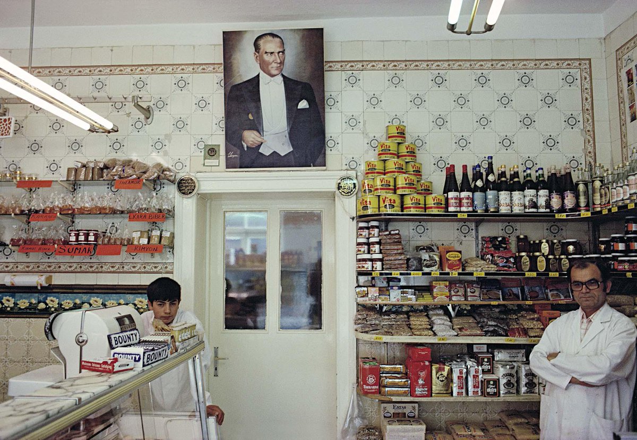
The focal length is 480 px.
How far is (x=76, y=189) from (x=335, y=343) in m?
2.55

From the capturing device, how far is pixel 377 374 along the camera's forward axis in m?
3.56

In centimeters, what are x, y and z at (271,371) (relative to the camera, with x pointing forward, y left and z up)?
(418, 40, -131)

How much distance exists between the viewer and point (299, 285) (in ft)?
14.0

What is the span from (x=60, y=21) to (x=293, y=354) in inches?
138

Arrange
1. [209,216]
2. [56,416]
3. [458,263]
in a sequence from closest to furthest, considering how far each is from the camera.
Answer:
[56,416]
[458,263]
[209,216]

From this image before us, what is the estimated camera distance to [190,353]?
2.23m

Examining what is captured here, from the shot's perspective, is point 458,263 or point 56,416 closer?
point 56,416

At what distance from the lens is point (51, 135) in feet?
13.7

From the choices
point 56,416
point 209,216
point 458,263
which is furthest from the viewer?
point 209,216

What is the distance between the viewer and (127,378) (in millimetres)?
1675

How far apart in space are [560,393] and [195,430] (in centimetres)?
216

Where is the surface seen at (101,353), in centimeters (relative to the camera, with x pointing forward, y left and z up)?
(200, 90, -55)

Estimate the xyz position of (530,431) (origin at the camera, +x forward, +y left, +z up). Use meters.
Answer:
(3.43, -1.50, -1.50)

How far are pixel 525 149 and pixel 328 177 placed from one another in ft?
5.39

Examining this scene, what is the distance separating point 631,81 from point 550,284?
1.67 m

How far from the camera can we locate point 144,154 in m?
4.13

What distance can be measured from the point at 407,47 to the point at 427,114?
0.60 meters

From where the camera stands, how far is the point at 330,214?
4.30 m

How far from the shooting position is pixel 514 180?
3.78m

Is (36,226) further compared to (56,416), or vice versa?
(36,226)

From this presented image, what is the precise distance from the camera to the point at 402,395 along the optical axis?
3.51 meters
